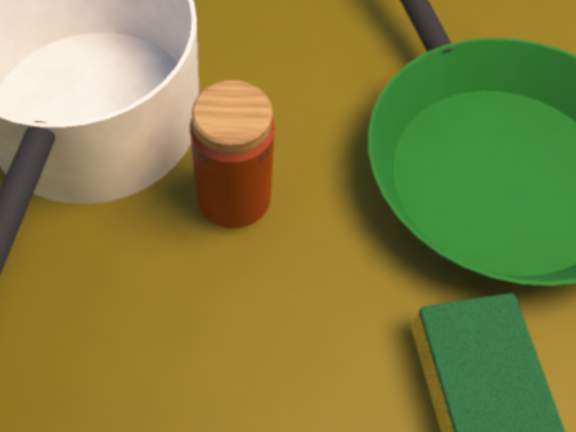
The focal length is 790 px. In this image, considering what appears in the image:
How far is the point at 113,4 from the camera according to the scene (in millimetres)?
722

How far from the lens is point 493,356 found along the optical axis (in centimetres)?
57.6

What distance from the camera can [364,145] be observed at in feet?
2.320

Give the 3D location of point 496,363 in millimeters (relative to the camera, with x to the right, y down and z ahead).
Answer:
(146, 103, 574)

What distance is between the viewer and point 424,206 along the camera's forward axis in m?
0.674

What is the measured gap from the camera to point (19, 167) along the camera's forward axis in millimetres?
536

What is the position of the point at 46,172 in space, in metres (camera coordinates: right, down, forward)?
(-0.193, -0.034, 0.623)

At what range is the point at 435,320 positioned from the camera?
58.7cm

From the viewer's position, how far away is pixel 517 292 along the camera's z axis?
644 millimetres

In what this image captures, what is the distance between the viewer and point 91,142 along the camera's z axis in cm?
58.7

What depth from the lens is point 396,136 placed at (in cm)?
70.2

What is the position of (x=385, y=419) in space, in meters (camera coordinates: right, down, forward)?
(0.070, 0.148, 0.587)
